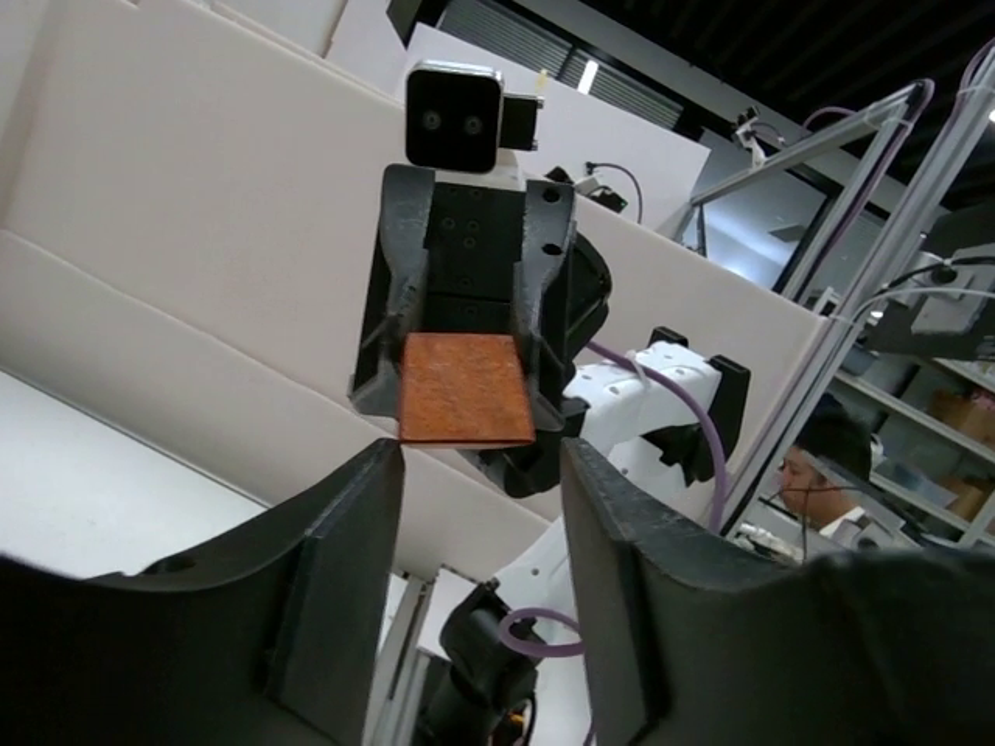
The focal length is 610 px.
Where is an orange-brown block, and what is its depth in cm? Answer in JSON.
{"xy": [464, 397], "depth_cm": 13.6}
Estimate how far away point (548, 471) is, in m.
0.358
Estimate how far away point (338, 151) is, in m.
0.763
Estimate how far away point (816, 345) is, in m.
0.763
